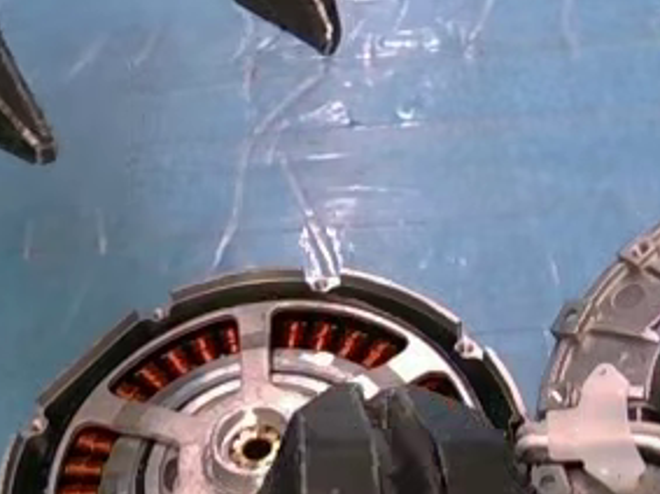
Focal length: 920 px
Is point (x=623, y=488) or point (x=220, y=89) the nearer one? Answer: point (x=623, y=488)
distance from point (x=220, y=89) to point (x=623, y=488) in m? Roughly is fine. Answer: 0.21
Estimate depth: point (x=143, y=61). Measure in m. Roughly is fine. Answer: 0.33
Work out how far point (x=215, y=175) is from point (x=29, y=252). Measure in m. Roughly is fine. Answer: 0.06
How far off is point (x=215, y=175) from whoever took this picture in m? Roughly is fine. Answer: 0.28
